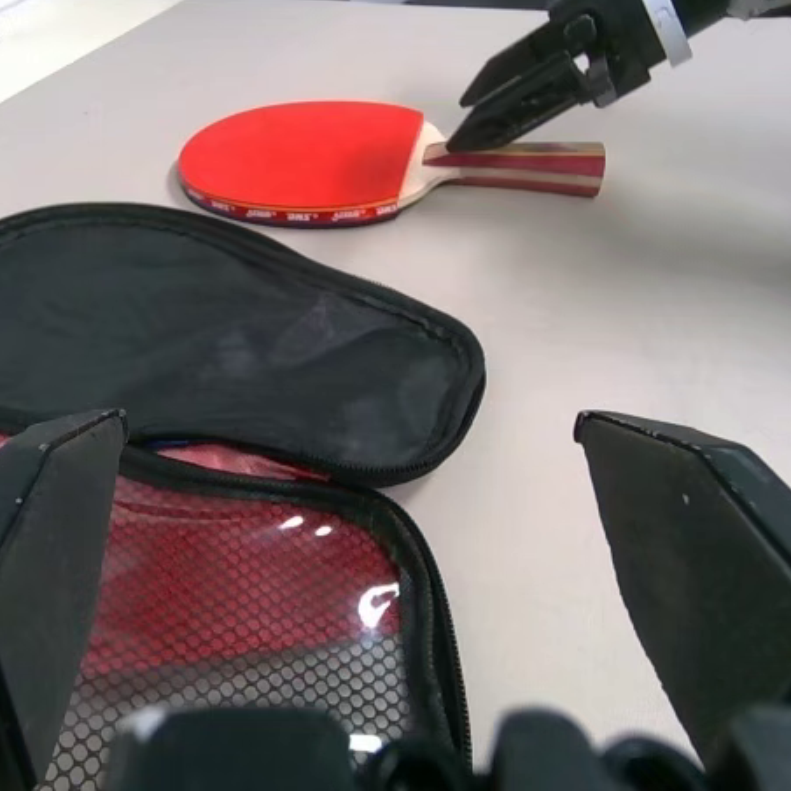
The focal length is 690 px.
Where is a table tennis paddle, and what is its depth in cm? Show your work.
Pixel: (322, 165)
Edge pixels: (179, 164), (604, 164)
Apparent span = 604 - 179 = 425 px
Actual span: about 24.5 cm
Distance = focal length * actual span / apparent span = 690 * 24.5 / 425 = 39.8 cm
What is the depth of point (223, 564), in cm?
21.2
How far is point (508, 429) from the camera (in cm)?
26.3
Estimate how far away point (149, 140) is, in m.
0.458
